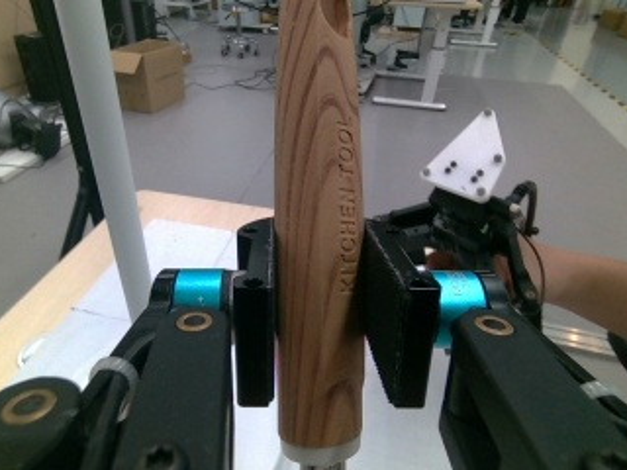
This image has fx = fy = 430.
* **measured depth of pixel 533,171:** 227 centimeters
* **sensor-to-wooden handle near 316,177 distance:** 8 centimeters
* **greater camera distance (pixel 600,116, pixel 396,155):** pixel 600,116
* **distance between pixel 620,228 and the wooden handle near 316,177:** 217 centimeters
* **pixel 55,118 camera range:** 208 centimeters
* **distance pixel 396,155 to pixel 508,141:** 74 centimeters
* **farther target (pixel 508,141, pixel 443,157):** pixel 508,141
